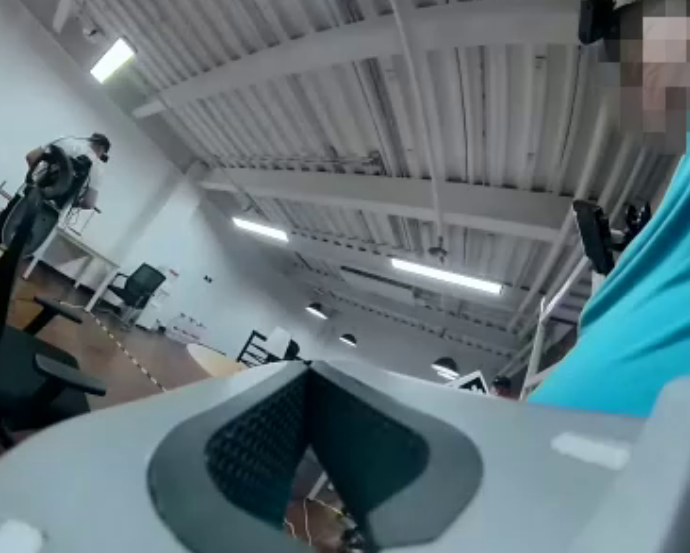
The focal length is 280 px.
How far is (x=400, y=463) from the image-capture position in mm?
64

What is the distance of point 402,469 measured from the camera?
2.48 inches

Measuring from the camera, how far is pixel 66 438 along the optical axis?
1.47 inches

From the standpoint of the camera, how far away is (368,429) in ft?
0.236

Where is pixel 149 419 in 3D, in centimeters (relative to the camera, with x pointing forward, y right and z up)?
(5.0, -4.0, -3.3)

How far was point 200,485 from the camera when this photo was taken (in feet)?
0.133

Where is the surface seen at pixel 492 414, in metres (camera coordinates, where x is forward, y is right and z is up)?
(0.065, 0.035, -0.033)

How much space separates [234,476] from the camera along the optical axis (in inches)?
2.29

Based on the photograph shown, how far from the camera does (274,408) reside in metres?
0.071

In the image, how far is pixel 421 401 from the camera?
71mm

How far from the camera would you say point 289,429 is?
79 mm
